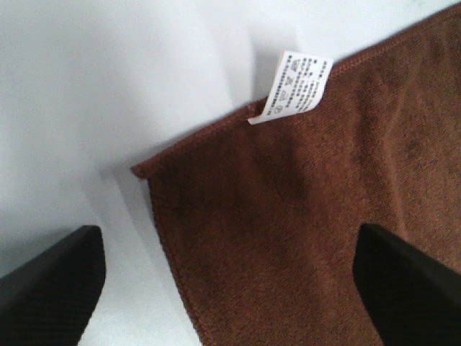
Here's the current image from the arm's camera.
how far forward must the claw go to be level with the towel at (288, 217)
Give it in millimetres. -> 33 millimetres
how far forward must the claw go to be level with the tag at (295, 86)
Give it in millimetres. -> 43 millimetres
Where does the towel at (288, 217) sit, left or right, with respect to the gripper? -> Right
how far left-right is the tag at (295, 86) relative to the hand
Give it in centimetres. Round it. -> 3 centimetres to the right
